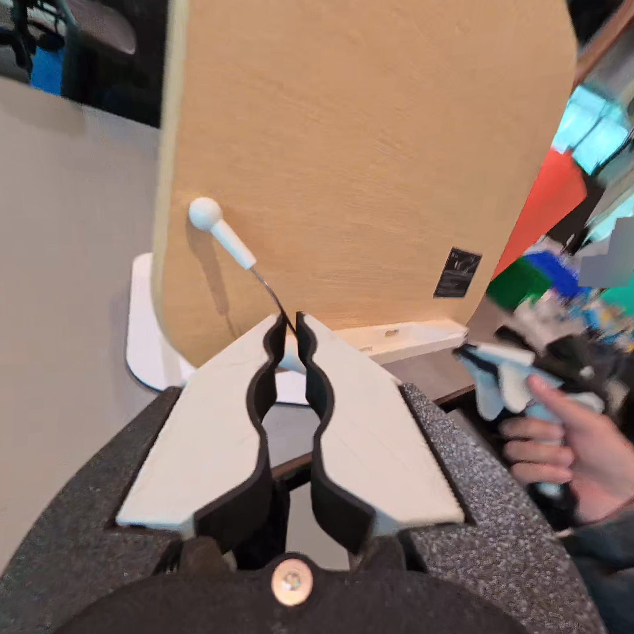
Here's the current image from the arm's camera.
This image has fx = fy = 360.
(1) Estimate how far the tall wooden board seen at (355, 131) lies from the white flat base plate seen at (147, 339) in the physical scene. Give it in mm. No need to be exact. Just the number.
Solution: 210
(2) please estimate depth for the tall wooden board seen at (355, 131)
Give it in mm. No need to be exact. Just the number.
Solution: 162
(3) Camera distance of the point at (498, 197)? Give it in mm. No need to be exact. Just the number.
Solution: 298
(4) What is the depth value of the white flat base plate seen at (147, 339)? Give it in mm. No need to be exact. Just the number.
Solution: 274
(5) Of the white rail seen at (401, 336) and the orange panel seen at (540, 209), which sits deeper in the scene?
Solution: orange panel
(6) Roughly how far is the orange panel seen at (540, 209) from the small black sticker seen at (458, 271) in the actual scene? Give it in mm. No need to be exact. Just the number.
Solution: 408
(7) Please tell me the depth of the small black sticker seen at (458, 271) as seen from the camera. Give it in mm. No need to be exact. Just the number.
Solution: 301
